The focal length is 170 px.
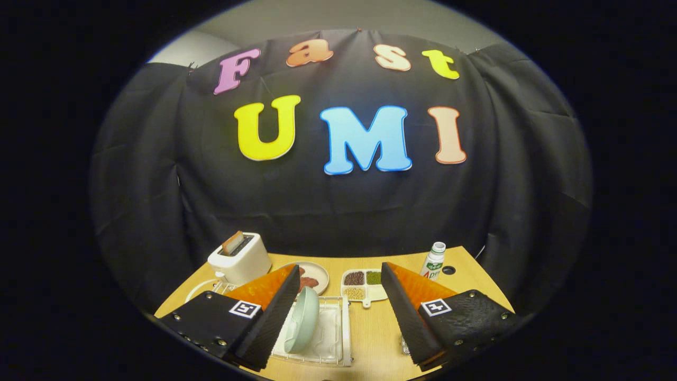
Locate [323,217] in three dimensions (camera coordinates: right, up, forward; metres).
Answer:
(-0.084, -0.094, 0.716)

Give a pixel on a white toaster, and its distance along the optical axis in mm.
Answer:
(240, 259), 402 mm

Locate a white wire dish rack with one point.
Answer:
(330, 338)

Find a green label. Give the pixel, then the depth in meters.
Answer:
(435, 262), 0.378 meters

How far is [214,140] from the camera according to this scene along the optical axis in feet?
1.975

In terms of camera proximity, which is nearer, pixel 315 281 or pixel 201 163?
pixel 315 281

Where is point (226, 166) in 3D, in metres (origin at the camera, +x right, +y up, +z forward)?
(-0.527, 0.158, 0.643)

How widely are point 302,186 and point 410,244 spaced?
1.882ft

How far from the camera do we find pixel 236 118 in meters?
0.587

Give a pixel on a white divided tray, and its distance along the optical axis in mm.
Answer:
(362, 286), 478 mm

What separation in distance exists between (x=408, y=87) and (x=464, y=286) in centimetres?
90.3

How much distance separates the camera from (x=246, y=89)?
0.547 meters

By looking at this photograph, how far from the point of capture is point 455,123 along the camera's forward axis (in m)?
0.589

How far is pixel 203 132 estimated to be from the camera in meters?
0.582

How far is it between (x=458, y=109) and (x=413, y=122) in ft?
0.921

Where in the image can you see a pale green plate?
(304, 319)

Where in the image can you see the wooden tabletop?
[373,338]

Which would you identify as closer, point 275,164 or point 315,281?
point 315,281

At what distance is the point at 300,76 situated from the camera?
546mm

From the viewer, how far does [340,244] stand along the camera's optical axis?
2.461ft

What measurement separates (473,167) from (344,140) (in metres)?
0.617

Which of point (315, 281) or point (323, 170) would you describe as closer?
point (315, 281)

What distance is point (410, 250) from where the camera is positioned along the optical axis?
75.8 centimetres
